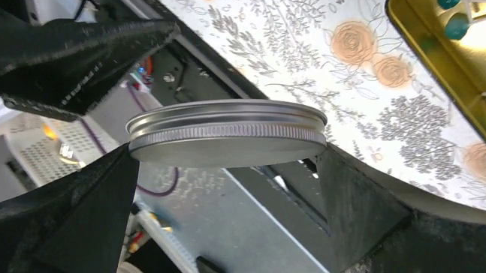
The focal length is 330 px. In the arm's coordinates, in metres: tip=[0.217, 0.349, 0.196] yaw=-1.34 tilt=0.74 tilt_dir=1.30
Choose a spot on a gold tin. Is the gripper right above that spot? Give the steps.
Gold tin: pixel (461, 61)
Spot straight below the gripper: (227, 148)
Error right in the image ≈ 0.069 m
Error up in the image ≈ -0.002 m
Image right, in the arm's axes = (cos(yaw), sin(yaw)) = (cos(-1.34), sin(-1.34)) = (0.229, -0.973)
Image up, in the arm's axes = (-sin(yaw), cos(yaw)) = (0.973, 0.229)
Move = error right × image right + error up × image up = 0.069 × (0.229, -0.973) + (-0.002) × (0.973, 0.229) = (0.014, -0.068) m
New position = tip + move = (0.217, 0.349) + (0.014, -0.068) = (0.231, 0.281) m
Length of the move = √(0.014² + (-0.068)²) = 0.069 m
Lined up (within 0.02 m)? 0.069 ≥ 0.02, so no
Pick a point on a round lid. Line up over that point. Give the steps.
Round lid: pixel (220, 133)
Spot straight below the gripper: (227, 148)
Error right in the image ≈ 0.016 m, ignoring height (the point only appears left of the landing spot because of the viewpoint)
Error up in the image ≈ 0.029 m
Image right, in the arm's axes = (cos(yaw), sin(yaw)) = (cos(-1.34), sin(-1.34)) = (0.229, -0.973)
Image up, in the arm's axes = (-sin(yaw), cos(yaw)) = (0.973, 0.229)
Move = error right × image right + error up × image up = 0.016 × (0.229, -0.973) + 0.029 × (0.973, 0.229) = (0.032, -0.009) m
New position = tip + move = (0.217, 0.349) + (0.032, -0.009) = (0.249, 0.340) m
Length of the move = √(0.032² + (-0.009)²) = 0.033 m
Lined up already (within 0.02 m)? 0.033 ≥ 0.02, so no
